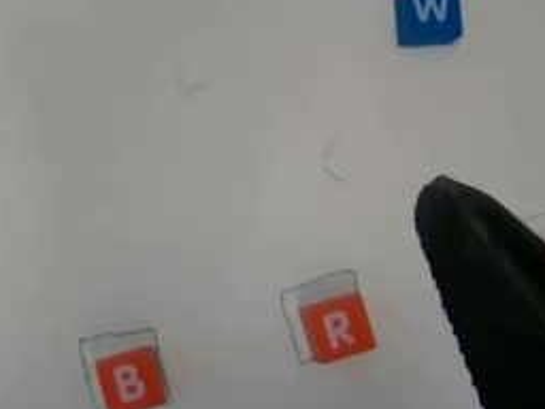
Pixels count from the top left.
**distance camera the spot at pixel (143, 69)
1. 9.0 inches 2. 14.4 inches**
2

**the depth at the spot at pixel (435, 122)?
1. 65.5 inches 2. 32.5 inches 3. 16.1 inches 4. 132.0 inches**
3

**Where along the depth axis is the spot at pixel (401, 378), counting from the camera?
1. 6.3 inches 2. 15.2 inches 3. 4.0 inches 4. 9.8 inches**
2

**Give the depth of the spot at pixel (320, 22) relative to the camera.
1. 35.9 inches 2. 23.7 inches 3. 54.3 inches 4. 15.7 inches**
4

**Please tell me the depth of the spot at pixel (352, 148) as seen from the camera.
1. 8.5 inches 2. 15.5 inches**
2

